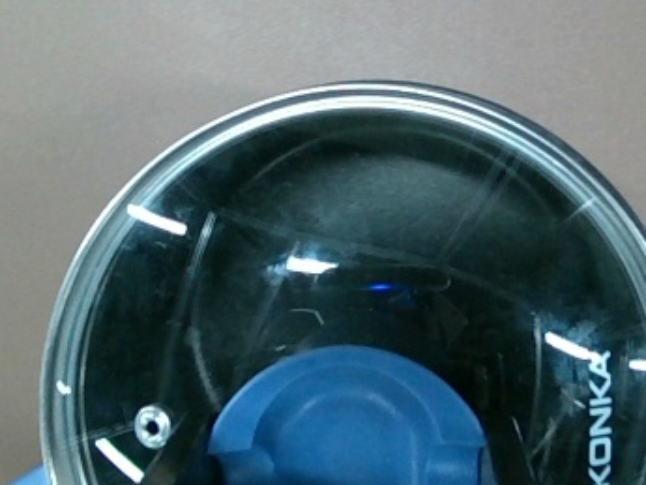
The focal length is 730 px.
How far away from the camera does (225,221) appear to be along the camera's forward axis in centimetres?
20.3

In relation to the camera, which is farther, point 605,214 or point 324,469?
point 605,214

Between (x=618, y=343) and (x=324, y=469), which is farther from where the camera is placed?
(x=618, y=343)

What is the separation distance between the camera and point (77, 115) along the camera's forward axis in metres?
0.285

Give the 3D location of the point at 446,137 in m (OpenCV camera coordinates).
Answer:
(0.033, -0.028, 0.190)

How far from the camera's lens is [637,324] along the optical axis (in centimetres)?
19.4

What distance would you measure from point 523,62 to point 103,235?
0.529 ft

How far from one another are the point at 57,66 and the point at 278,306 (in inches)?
5.81

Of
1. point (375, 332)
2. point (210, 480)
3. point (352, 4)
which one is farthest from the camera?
point (352, 4)

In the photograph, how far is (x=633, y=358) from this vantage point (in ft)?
0.638

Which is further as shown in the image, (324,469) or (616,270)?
(616,270)

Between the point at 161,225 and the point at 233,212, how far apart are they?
0.064 ft

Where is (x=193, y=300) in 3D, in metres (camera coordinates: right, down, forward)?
(-0.035, 0.016, 0.207)

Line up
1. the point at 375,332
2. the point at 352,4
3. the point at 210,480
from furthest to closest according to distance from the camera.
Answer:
the point at 352,4
the point at 375,332
the point at 210,480

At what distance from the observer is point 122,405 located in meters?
0.210

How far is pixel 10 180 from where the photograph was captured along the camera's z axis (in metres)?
0.291

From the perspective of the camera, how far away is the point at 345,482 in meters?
0.158

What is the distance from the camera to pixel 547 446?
0.197m

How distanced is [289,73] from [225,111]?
0.028m

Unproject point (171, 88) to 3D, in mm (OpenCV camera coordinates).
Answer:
(-58, -59, 280)

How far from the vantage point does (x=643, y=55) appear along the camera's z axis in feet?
0.846

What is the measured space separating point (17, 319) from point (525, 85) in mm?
216

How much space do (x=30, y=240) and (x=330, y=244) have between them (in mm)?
147
